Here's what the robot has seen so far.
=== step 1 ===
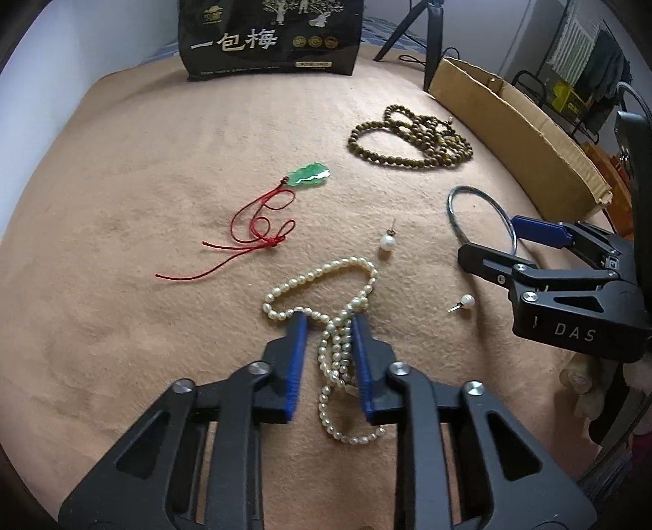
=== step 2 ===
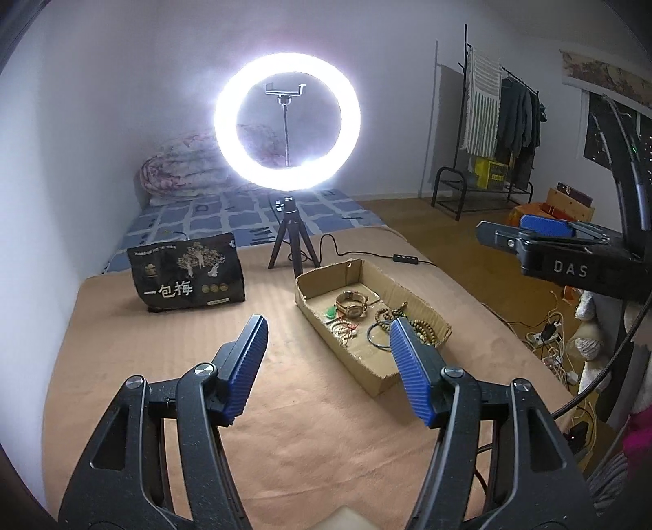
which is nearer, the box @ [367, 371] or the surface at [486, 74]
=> The box @ [367, 371].
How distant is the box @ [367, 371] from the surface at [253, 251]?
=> 18.9 inches.
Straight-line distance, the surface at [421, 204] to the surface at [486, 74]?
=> 54.4 inches.
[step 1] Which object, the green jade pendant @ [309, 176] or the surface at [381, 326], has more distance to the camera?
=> The green jade pendant @ [309, 176].
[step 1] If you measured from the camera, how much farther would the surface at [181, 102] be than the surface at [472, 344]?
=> 3.4 inches.
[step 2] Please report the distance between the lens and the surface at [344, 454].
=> 9.9 inches.
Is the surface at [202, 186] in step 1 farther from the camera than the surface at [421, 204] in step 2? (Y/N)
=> N.
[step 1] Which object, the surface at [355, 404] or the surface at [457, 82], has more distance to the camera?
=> The surface at [457, 82].
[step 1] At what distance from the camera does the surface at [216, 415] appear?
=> 2.5 inches.
